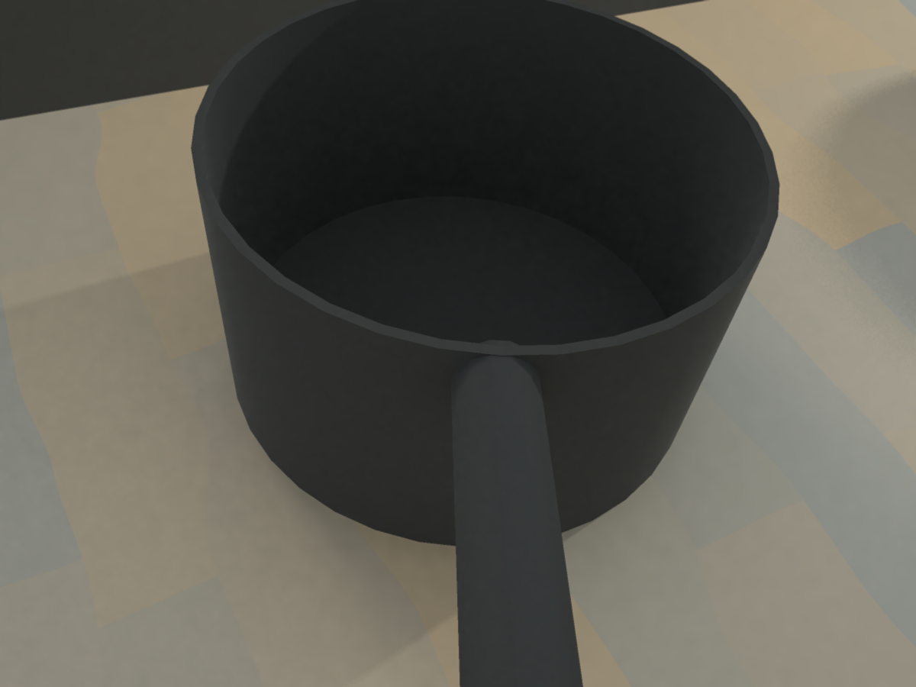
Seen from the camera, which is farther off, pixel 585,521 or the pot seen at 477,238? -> The pot seen at 477,238 lies farther out.
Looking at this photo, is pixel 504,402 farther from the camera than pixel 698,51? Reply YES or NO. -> NO
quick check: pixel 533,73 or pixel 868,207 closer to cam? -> Pixel 533,73 is nearer.
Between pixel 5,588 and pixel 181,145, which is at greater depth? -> I'd go with pixel 181,145.
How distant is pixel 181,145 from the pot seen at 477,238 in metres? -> Looks like 0.137 m.
